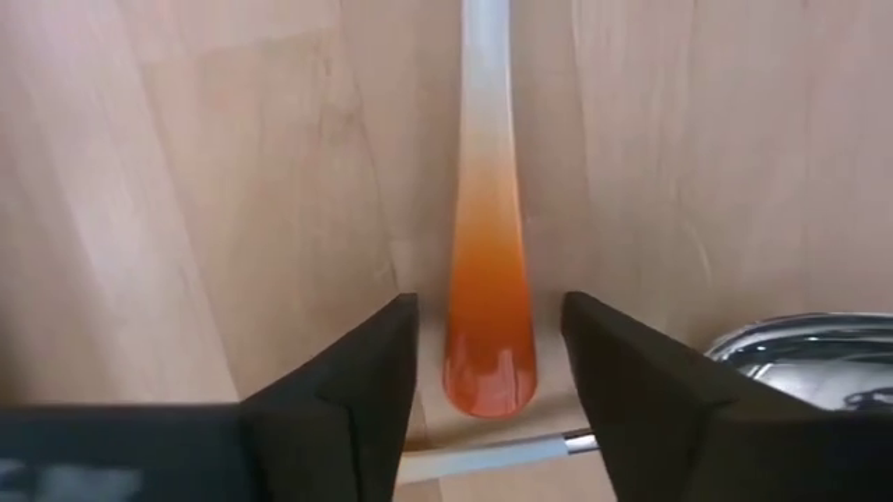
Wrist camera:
Operator: To put the shiny metal utensil bowl @ (809,354) where the thin white rod @ (489,453) is, should it go right or left in the photo?
Robot: left
Operator: Looking at this image, is the shiny metal utensil bowl @ (809,354) placed to the right or the left of the orange utensil handle @ (489,321)?
Robot: right
Operator: Down or up in the picture: which way must the thin white rod @ (489,453) go to end up at the orange utensil handle @ (489,321)?
Robot: up
